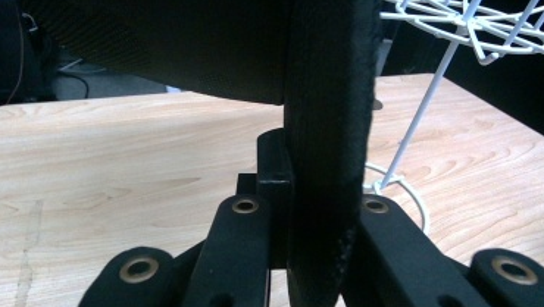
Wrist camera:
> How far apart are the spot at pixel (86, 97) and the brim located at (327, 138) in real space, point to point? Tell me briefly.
About 1660 millimeters apart.
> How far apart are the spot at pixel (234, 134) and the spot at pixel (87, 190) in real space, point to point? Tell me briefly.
About 184 millimeters apart.
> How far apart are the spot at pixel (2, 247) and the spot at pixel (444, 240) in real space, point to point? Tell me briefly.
About 409 millimeters apart.
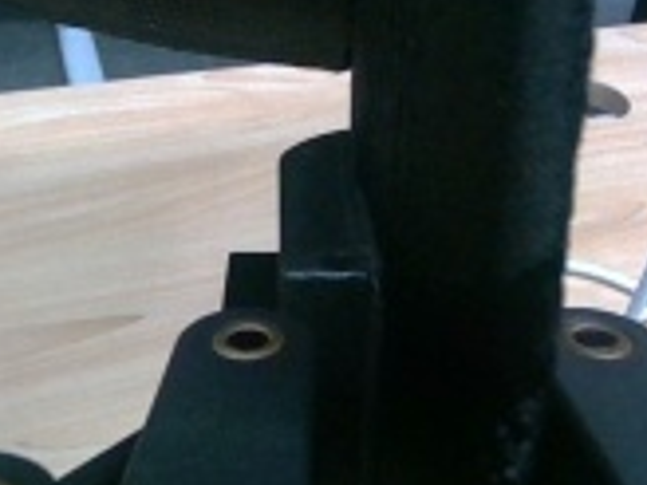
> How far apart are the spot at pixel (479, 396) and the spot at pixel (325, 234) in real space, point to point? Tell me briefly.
About 31 millimeters apart.
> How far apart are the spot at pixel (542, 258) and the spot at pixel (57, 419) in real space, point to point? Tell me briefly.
About 292 millimeters apart.
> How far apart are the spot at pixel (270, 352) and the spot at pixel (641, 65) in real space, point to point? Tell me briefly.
About 577 millimeters apart.
